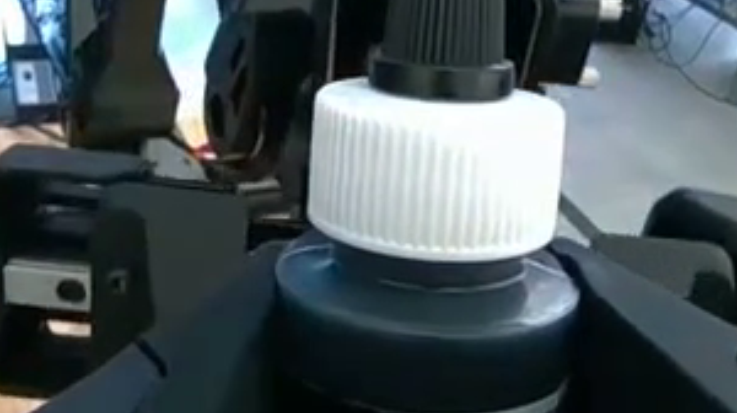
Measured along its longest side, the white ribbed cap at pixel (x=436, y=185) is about 1.1 inches.
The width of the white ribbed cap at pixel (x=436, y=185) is 0.6 inches.
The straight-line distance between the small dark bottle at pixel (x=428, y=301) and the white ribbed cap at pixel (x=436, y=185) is 0.5 inches.
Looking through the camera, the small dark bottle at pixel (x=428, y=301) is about 3.2 inches away.
